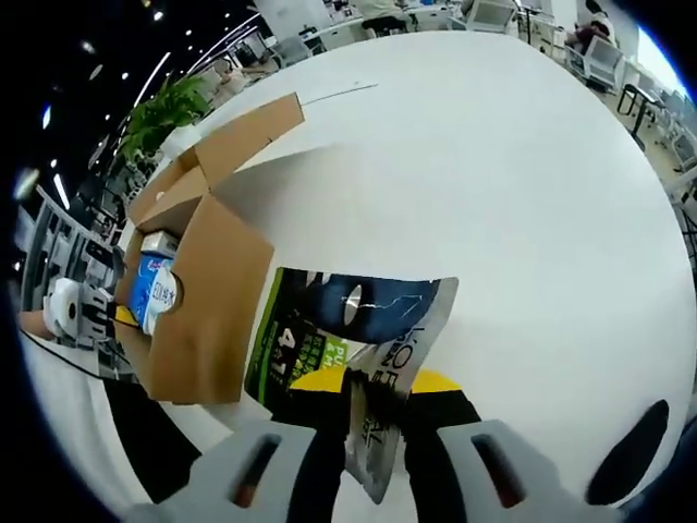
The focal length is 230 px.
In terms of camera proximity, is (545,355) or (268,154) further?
(268,154)

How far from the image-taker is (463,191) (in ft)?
0.556

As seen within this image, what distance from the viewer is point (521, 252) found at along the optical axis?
136 mm

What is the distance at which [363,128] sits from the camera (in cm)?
24.7

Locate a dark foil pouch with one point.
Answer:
(349, 327)

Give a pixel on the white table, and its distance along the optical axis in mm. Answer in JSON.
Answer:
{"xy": [523, 185], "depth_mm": 154}

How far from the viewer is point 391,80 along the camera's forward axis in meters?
0.297

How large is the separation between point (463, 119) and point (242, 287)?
0.928 ft

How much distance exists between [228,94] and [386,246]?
11.836 ft

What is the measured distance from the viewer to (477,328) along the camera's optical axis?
0.421ft

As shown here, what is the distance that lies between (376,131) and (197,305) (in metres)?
0.250

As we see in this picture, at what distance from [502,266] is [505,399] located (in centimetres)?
8.8

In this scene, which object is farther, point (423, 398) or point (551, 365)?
point (551, 365)

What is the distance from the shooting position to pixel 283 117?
18.6cm

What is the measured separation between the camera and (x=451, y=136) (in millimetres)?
199

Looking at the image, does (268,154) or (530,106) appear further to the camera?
(268,154)

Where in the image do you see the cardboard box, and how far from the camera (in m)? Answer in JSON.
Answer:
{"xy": [202, 294], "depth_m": 0.130}

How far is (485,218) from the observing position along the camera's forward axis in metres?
0.155

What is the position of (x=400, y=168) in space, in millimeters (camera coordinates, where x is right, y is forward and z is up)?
(31, 199, 91)

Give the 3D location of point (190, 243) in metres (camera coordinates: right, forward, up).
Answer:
(-0.118, 0.120, 0.015)
